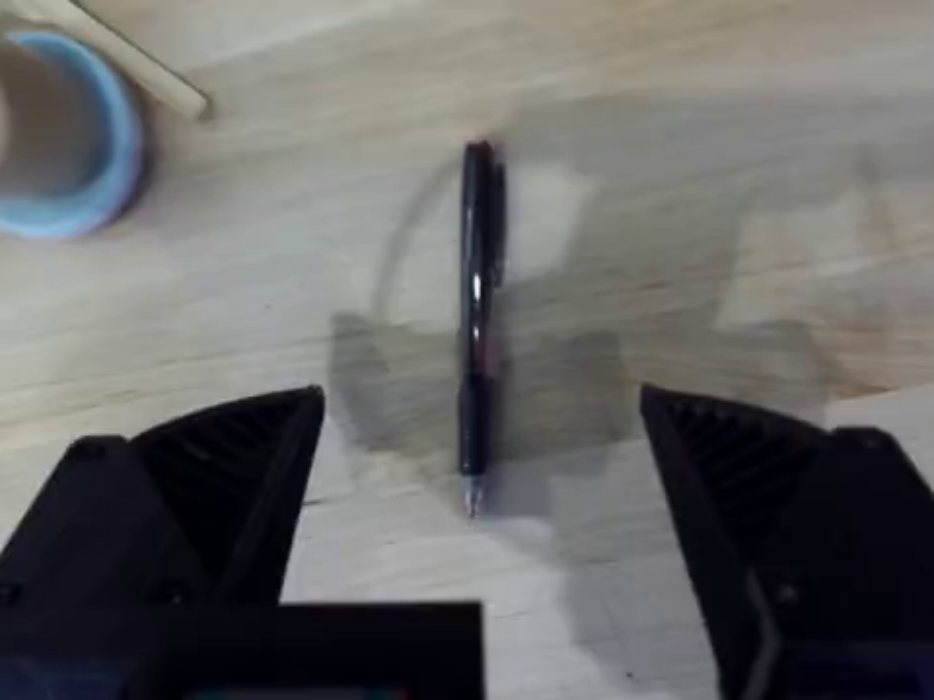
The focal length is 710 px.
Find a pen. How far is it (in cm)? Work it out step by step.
Position in the image: (483, 224)
Opposite edges: (477, 514), (484, 143)
Size in the image = √((484 − 477)² + (514 − 143)²) = 371 px
True size ≈ 14.4 cm
Depth = focal length × true size / size in the image = 710 × 14.4 / 371 = 27.6 cm
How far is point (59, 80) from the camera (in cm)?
25.7
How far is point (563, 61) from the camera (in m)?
0.268
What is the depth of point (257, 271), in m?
0.290
